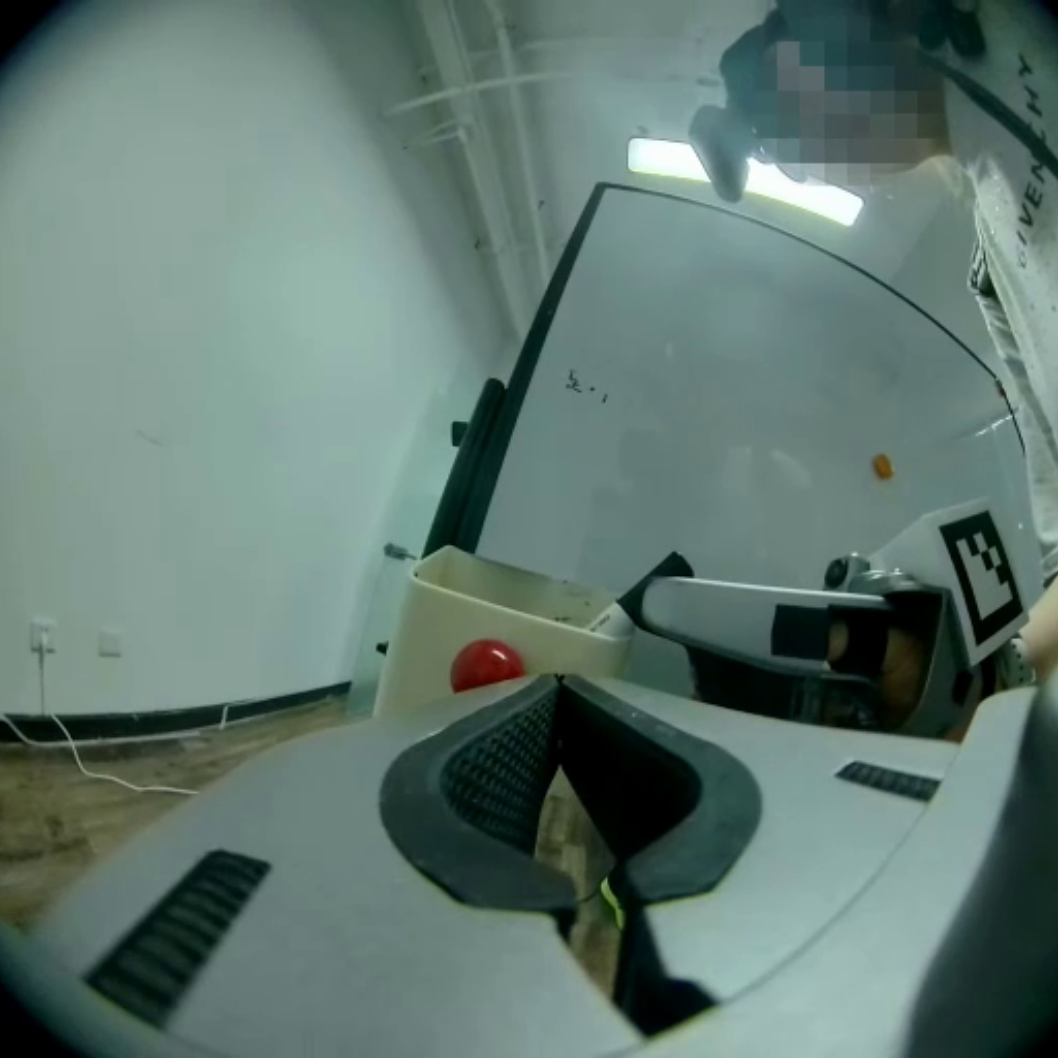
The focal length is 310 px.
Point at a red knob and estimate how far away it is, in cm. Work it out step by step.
Location: (486, 668)
Opposite edges: (451, 670), (520, 654)
Span in the image = sqrt((520 - 451)^2 + (670 - 654)^2) = 71 px
Physical span: about 2.9 cm
Distance from the camera = focal length * physical span / span in the image = 310 * 2.9 / 71 = 12.7 cm
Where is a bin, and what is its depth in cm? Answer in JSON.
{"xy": [496, 614], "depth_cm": 13.8}
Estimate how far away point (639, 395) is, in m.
0.29
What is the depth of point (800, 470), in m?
0.27
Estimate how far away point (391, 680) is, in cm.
13.2
